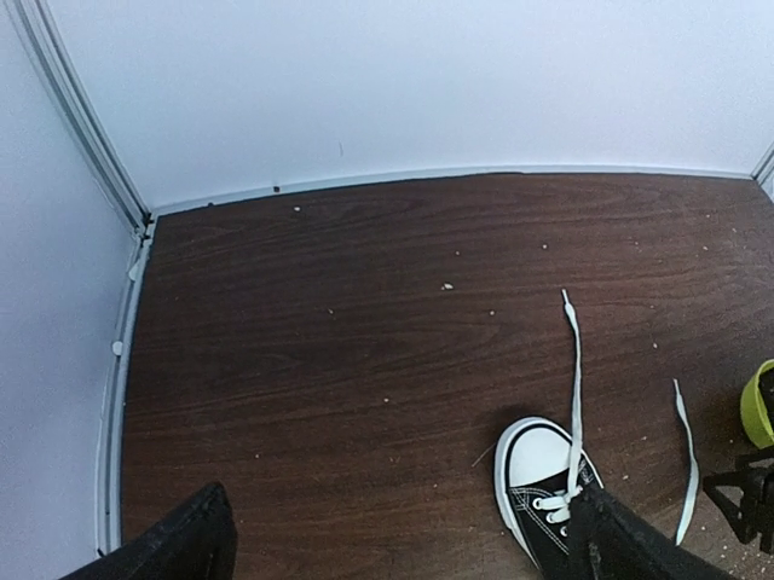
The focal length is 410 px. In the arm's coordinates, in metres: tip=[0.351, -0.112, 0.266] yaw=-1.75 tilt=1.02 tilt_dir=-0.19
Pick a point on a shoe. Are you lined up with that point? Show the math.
Shoe: at (533, 496)
Going straight down, the gripper lands at: (395, 534)
Error right in the picture ≈ 0.109 m
Error up in the picture ≈ 0.025 m
Picture right, in the arm's axes = (cos(yaw), sin(yaw)) = (cos(-1.75), sin(-1.75)) = (-0.178, -0.984)
Picture up, in the arm's axes = (-sin(yaw), cos(yaw)) = (0.984, -0.178)
Move = error right · picture right + error up · picture up = 0.109 · (-0.178, -0.984) + 0.025 · (0.984, -0.178) = (0.005, -0.112) m
Goal = tip + move = (0.351, -0.112) + (0.005, -0.112) = (0.356, -0.224) m
Distance to move = √(0.005² + (-0.112)²) = 0.112 m
Lined up (within 0.02 m)? 0.112 ≥ 0.02, so no
